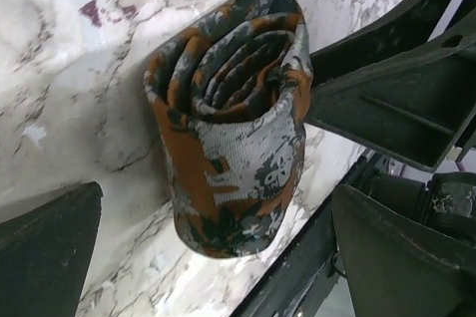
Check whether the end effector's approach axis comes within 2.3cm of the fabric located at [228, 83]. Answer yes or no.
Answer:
Yes
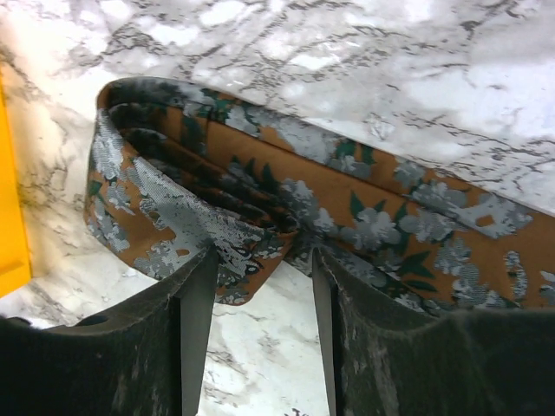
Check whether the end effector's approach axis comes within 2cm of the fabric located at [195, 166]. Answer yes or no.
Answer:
No
